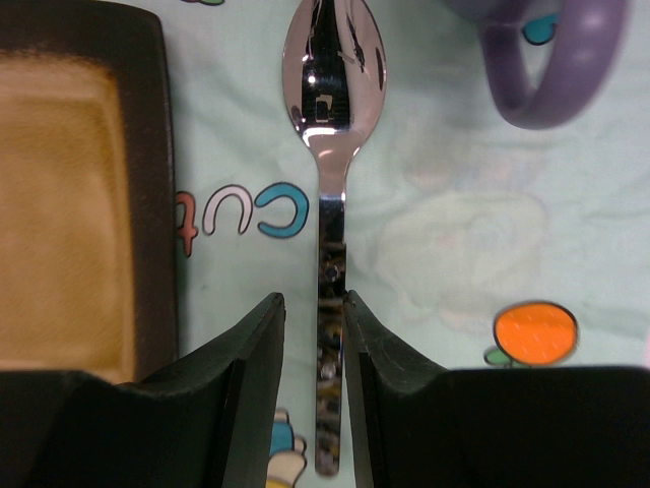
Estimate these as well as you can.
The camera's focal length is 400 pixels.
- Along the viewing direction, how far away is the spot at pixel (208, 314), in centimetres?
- 18.9 centimetres.
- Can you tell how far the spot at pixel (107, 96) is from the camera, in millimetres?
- 168 millimetres.
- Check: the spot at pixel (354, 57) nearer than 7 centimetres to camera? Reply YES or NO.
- NO.
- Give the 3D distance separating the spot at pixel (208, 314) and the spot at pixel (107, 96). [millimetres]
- 105 millimetres.
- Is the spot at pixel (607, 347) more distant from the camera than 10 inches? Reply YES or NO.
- NO.
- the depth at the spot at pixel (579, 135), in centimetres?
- 16.2 centimetres.
